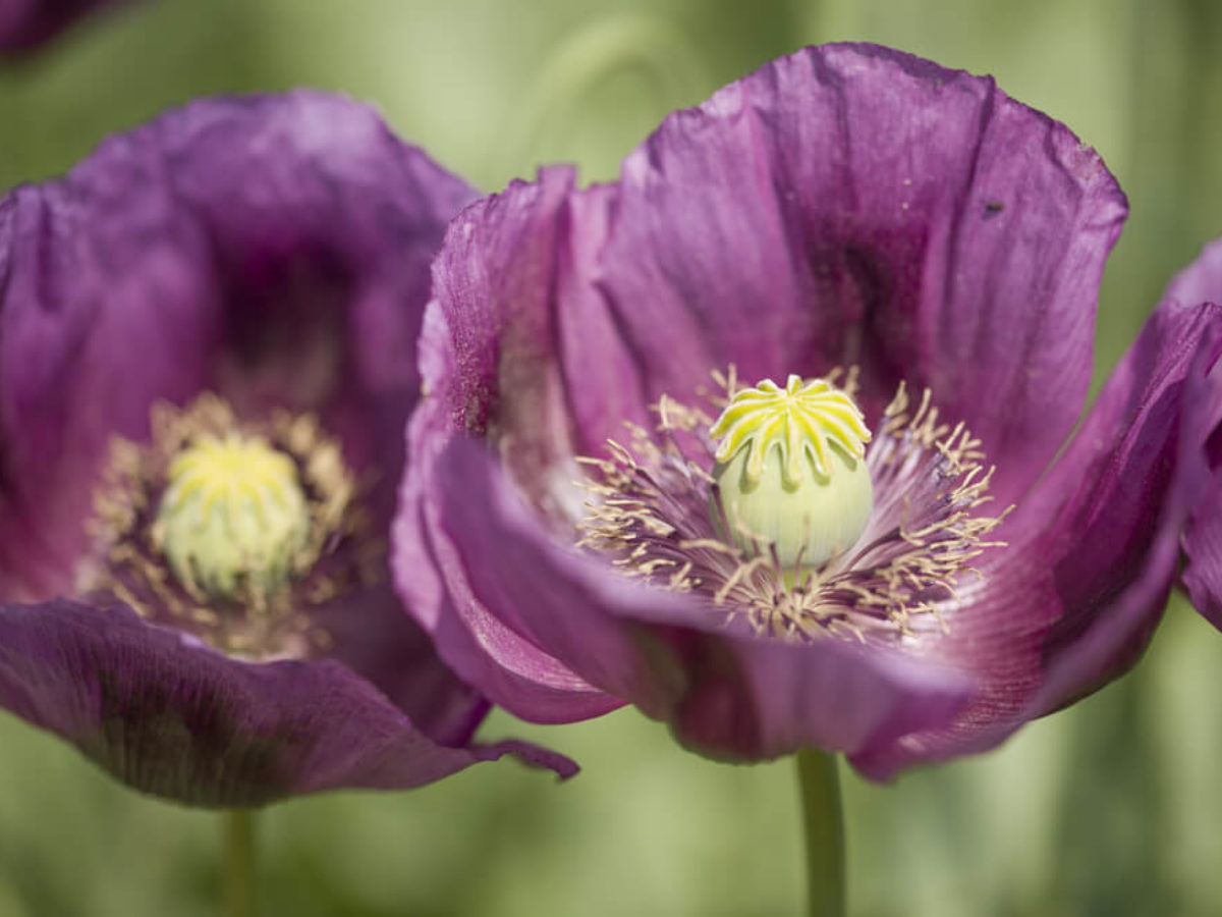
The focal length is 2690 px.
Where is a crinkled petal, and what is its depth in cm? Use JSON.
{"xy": [495, 398], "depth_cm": 26.7}
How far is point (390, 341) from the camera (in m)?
0.31
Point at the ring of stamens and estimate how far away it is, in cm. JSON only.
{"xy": [757, 583], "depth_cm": 27.7}
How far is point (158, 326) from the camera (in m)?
0.32
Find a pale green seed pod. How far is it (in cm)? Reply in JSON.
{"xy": [793, 473], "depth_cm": 26.8}
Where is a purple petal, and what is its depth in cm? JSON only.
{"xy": [678, 641], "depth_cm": 23.1}
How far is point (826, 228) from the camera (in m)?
0.28
